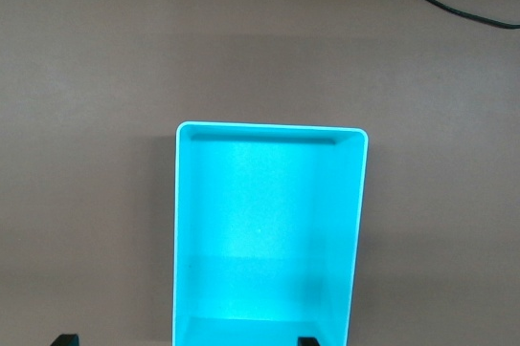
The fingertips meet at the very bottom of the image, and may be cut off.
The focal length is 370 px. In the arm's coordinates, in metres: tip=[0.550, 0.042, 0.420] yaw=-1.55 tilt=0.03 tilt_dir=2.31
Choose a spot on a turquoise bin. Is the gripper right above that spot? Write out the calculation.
Turquoise bin: at (269, 194)
Going straight down, the gripper lands at: (213, 211)
Offset right in the picture ~ 0.087 m
Offset up in the picture ~ 0.025 m
Picture right, in the arm's axes = (cos(yaw), sin(yaw)) = (cos(-1.55), sin(-1.55)) = (0.021, -1.000)
Picture up, in the arm's axes = (-sin(yaw), cos(yaw)) = (1.000, 0.021)
Move = offset right * picture right + offset up * picture up = 0.087 * (0.021, -1.000) + 0.025 * (1.000, 0.021) = (0.027, -0.086) m
New position = tip + move = (0.550, 0.042) + (0.027, -0.086) = (0.577, -0.044) m
Distance to move = sqrt(0.027**2 + (-0.086)**2) = 0.090 m
Lined up (within 0.02 m)? 0.090 >= 0.02, so no
